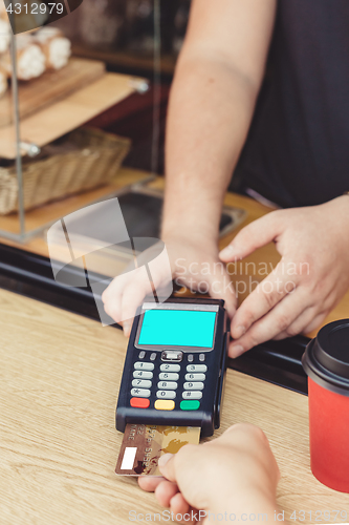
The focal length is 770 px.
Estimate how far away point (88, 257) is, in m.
0.76
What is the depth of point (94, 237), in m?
0.79
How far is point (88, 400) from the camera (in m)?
0.60
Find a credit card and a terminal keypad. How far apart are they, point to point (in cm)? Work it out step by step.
Credit card: pixel (151, 446), depth ≈ 54.7 cm
Terminal keypad: pixel (168, 381), depth ≈ 57.4 cm
Gap in the image plane ≈ 4.3 cm
Depth gap = 57.4 - 54.7 = 2.7 cm
Straight-line distance = √(gap in the image plane² + depth gap²) = √(4.3² + 2.7²) = 5.1 cm
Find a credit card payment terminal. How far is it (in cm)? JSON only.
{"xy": [175, 365], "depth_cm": 58.3}
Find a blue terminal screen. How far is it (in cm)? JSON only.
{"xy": [178, 328], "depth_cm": 61.7}
